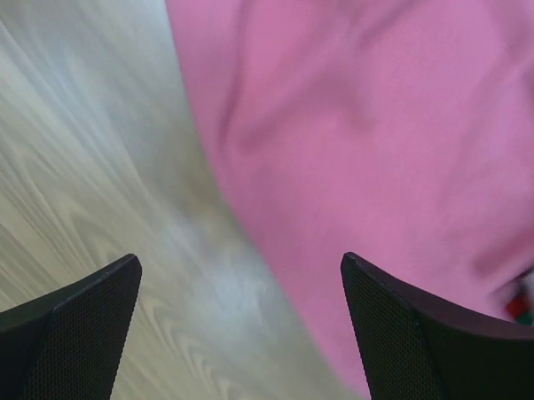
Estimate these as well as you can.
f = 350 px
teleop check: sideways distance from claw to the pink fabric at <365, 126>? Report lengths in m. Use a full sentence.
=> Lining my fingers up with the pink fabric at <365, 126> takes a sideways move of 0.081 metres right.
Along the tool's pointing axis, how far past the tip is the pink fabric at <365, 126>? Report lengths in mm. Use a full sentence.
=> The pink fabric at <365, 126> lies ahead of the gripper tips, along the gripper axis, by 110 millimetres.
